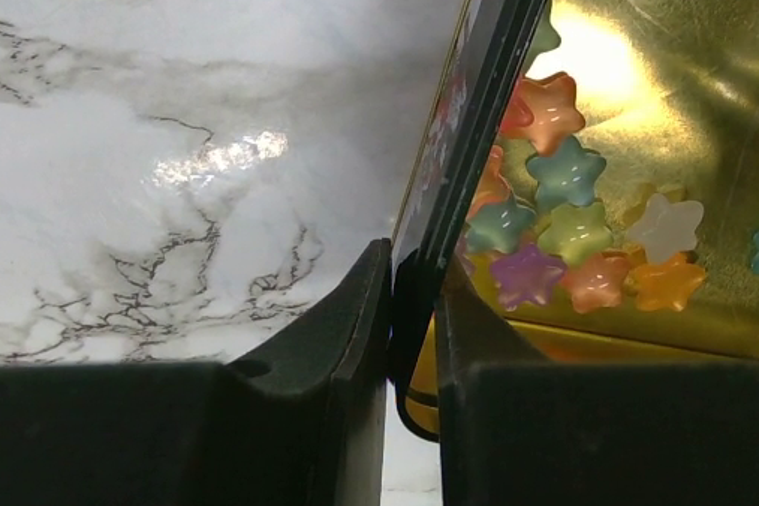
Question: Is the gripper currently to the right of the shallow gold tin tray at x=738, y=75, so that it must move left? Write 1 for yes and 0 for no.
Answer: 0

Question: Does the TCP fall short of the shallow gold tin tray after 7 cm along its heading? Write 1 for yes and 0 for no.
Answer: 0

